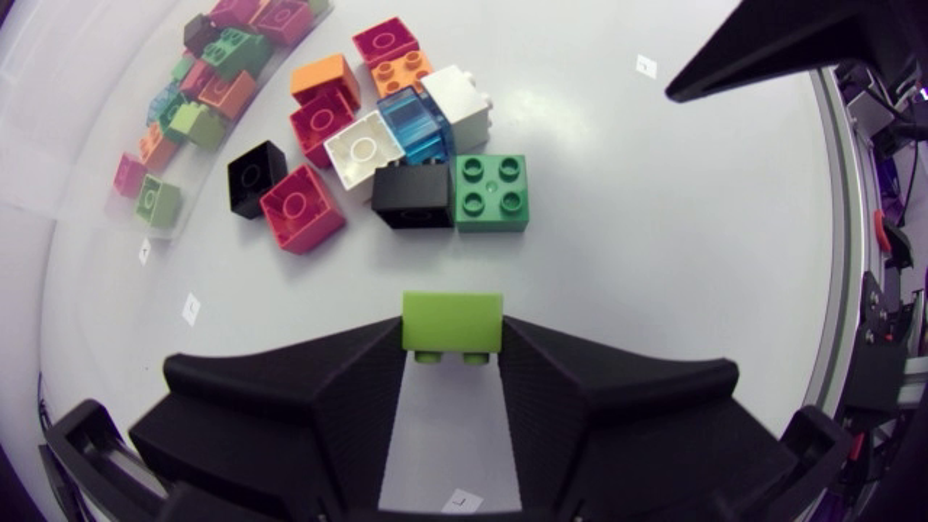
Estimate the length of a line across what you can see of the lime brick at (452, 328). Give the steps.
Physical span ≈ 1.9 cm
Edges: (452, 293), (452, 351)
Span in pixels = 351 − 293 = 58 px
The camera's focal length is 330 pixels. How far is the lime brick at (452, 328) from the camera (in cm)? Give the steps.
Distance = focal length × physical span ÷ span in pixels = 330 × 1.9 ÷ 58 = 10.8 cm
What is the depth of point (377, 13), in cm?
20.2
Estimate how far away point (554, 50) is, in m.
0.18
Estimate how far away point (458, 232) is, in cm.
15.7
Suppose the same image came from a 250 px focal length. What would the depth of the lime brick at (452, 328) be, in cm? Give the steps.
Distance = focal length × physical span ÷ span in pixels = 250 × 1.9 ÷ 58 = 8.2 cm
